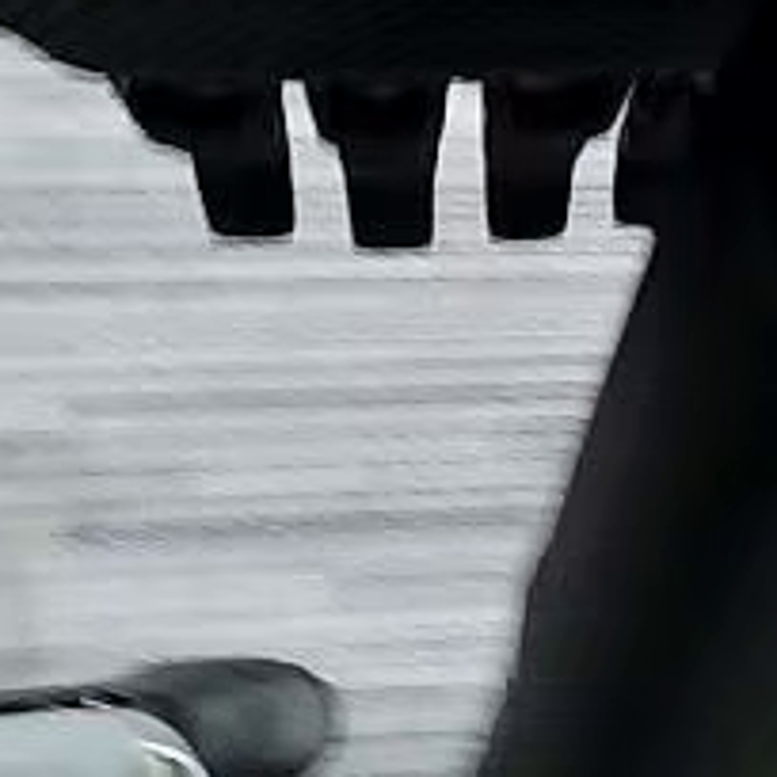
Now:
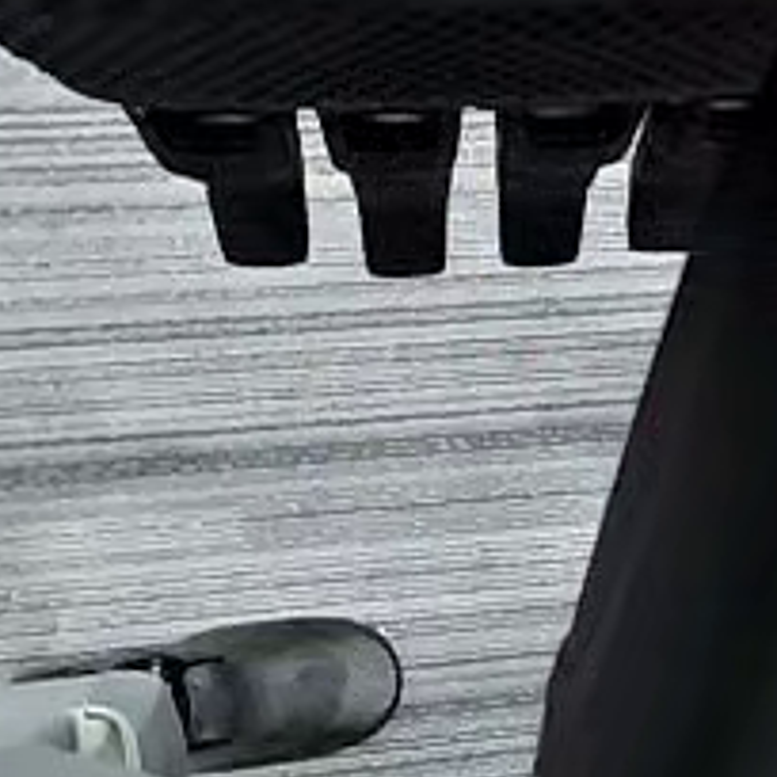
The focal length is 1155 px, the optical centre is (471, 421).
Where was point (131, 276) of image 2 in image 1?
[231, 348]
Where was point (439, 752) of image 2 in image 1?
out of view
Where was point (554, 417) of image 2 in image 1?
hidden
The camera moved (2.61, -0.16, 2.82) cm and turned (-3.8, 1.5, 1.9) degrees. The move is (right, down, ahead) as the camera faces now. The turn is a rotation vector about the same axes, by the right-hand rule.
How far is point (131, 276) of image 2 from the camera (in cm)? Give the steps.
Same point in image 1: (231, 348)
Lens distortion: small
With the camera's turn undone = (231, 348) rotated by (3.8, -1.5, -1.9) degrees = (194, 279)
Parallax in x = 194 − 131 = 63 px
Pixels from centre = 194 − 471 = -277 px
Depth = (focal length × move right − pixels from centre × move ahead) / parallax = (1155 × 2.61 − (-277) × 2.82) / 63 = (3014.55 − (-781.14)) / 63 = 3795.69 / 63 = 60.2 cm
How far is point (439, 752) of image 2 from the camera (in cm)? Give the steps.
Same point in image 1: out of view, so can't triangulate
Depth ≈ 57.9 cm
